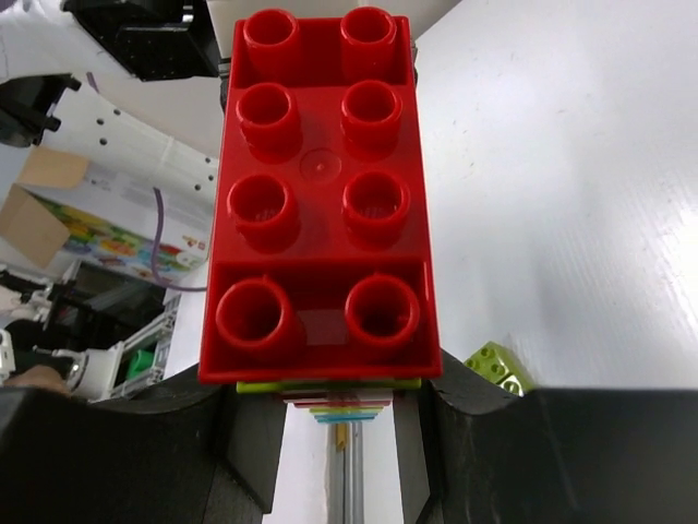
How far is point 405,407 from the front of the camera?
0.097 m

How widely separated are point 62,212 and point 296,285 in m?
0.846

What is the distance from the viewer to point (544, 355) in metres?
0.331

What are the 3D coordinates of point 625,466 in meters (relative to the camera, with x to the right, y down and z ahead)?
(0.019, 0.015, 0.030)

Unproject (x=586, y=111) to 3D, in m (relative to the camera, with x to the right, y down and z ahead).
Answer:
(0.207, -0.133, 0.385)

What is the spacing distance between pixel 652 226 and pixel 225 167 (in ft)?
1.098

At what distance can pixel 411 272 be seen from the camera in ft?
0.240

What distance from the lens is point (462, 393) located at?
7.3cm

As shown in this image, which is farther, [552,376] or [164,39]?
[552,376]

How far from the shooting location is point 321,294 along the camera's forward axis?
0.076 meters

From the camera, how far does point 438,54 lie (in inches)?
23.13

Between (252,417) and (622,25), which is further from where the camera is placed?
(622,25)

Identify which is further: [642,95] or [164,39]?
[642,95]

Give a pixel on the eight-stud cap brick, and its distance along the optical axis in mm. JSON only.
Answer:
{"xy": [322, 197], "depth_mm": 72}

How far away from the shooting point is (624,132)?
0.352 meters

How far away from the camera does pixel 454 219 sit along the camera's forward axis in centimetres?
45.3

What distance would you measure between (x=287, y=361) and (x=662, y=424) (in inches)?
2.21

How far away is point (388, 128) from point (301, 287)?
0.031 m
